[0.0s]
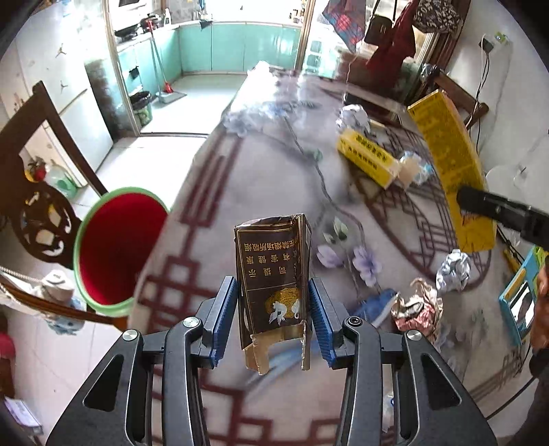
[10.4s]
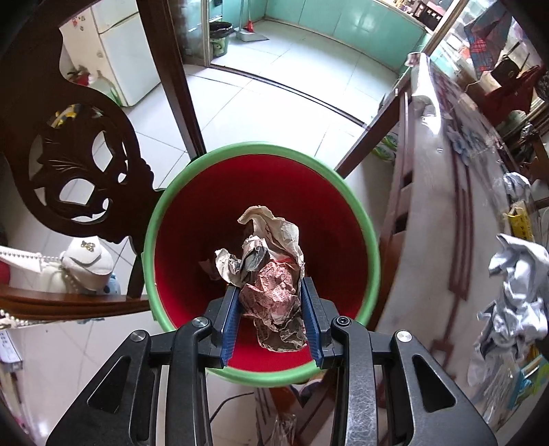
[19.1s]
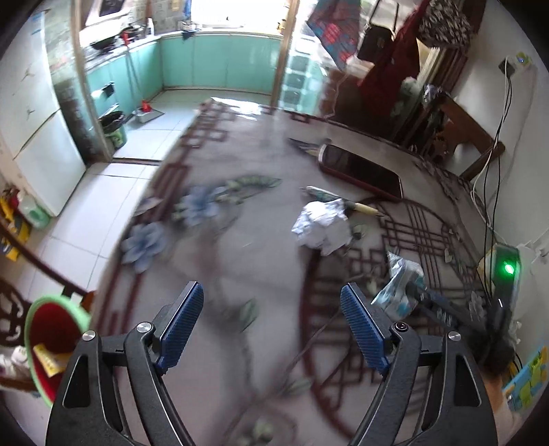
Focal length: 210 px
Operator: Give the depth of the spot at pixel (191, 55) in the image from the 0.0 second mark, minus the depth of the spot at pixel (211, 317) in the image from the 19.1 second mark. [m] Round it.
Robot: 1.63 m.
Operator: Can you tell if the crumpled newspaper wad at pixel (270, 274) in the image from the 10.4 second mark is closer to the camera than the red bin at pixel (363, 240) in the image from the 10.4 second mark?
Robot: Yes.
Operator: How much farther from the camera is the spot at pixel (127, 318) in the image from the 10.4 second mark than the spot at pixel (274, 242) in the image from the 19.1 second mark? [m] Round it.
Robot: 0.44 m.
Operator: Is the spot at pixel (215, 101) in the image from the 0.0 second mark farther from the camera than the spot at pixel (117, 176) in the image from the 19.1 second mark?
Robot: Yes.
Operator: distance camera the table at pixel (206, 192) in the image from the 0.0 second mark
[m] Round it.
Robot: 0.27 m.
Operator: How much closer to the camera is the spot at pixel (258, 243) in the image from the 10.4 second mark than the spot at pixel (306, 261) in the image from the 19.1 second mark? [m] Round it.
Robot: 0.14 m.
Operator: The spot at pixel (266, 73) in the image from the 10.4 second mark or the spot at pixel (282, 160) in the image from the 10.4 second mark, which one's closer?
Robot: The spot at pixel (282, 160) in the image from the 10.4 second mark.
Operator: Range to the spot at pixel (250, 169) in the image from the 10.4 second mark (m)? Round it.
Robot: 0.23 m.
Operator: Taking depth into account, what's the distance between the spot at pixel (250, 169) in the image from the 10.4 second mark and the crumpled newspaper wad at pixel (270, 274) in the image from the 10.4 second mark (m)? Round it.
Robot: 0.17 m.
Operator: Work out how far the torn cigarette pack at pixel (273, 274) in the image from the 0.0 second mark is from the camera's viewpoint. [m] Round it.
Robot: 0.11 m.
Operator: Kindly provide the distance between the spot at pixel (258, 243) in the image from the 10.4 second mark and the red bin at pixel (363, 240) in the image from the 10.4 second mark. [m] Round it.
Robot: 0.15 m.
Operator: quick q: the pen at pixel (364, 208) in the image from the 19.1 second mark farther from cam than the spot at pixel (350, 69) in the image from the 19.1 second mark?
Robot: No.
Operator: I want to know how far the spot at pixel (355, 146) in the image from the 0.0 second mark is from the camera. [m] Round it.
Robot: 0.30 m.
